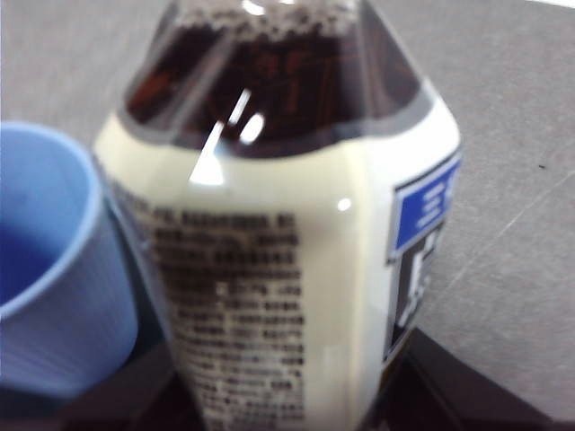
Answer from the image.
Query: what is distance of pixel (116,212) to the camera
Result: ~6.2cm
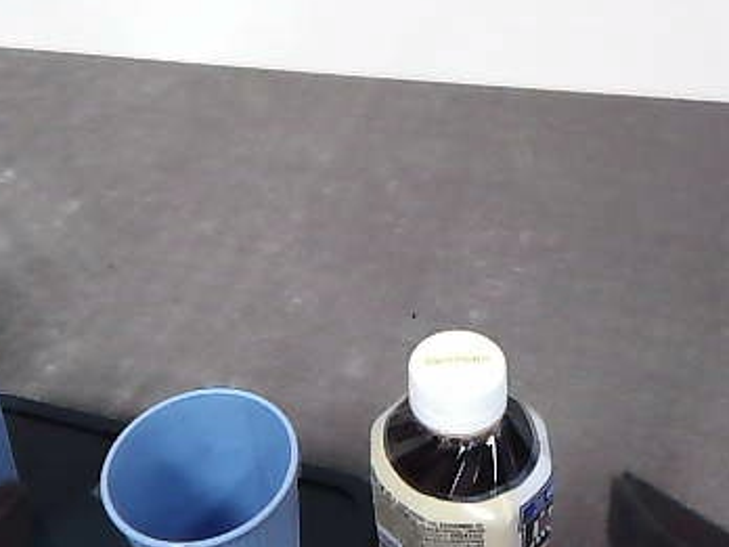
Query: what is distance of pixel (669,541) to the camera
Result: ~10.4cm
